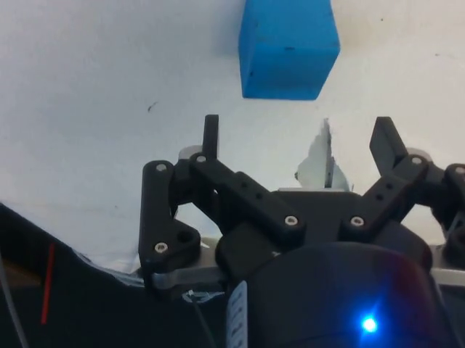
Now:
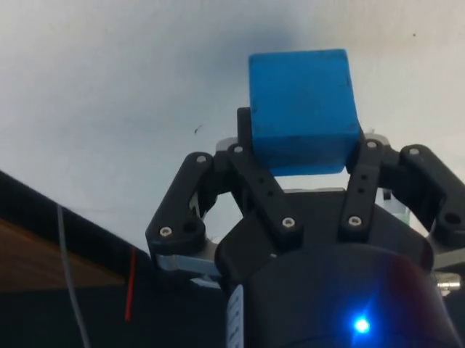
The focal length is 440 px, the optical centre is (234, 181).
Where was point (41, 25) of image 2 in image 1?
out of view
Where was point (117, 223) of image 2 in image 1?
[44, 213]
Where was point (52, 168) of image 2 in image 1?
out of view
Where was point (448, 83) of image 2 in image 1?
[405, 73]
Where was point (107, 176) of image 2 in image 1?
[41, 157]
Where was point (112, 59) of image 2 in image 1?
[68, 17]
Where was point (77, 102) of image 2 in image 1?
[18, 66]
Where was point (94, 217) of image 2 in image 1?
[19, 206]
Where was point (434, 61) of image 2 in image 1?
[397, 49]
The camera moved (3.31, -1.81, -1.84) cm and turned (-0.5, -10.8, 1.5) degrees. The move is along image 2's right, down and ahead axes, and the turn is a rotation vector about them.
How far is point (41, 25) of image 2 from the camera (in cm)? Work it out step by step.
Same point in image 1: out of view, so can't triangulate
Depth by eye ≈ 28.6 cm
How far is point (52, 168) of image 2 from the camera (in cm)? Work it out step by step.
Same point in image 1: out of view, so can't triangulate
Depth by eye ≈ 46.3 cm
